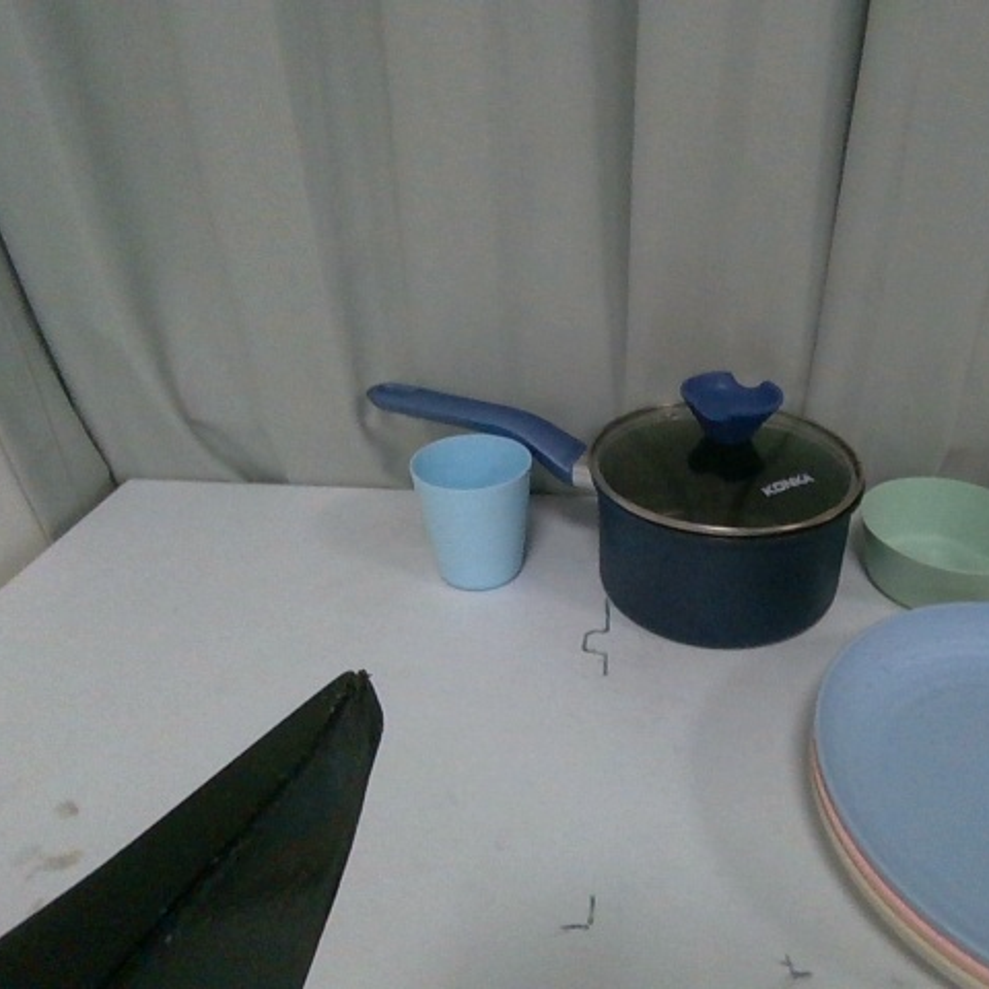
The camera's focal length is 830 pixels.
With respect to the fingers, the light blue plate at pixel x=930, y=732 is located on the right.
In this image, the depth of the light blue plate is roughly 428 millimetres.
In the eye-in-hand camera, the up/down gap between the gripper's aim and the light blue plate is 247 millimetres down.
